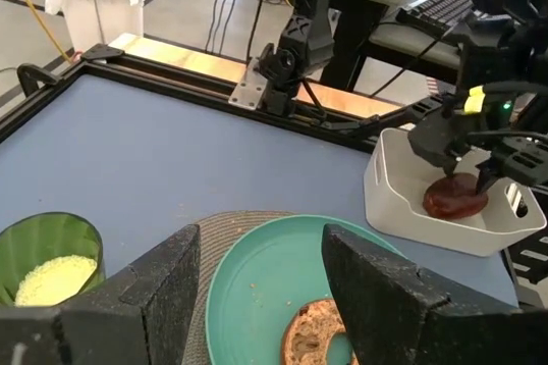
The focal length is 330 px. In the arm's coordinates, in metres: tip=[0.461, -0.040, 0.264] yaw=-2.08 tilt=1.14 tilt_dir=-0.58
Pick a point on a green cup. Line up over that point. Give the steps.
Green cup: at (53, 236)
Where the gripper would land: below the picture
Offset right in the picture ~ -0.153 m
Offset up in the picture ~ 0.112 m
Picture right, in the arm's axes = (cos(yaw), sin(yaw)) = (cos(-2.08), sin(-2.08)) = (-0.487, -0.873)
Picture up, in the arm's axes = (-sin(yaw), cos(yaw)) = (0.873, -0.487)
Move = offset right * picture right + offset up * picture up = -0.153 * (-0.487, -0.873) + 0.112 * (0.873, -0.487) = (0.172, 0.079) m
Target = tip + move = (0.461, -0.040) + (0.172, 0.079) = (0.633, 0.039) m
Length of the move = sqrt(0.172**2 + 0.079**2) = 0.189 m
Lined up before the move (within 0.02 m)? 0.189 >= 0.02, so no
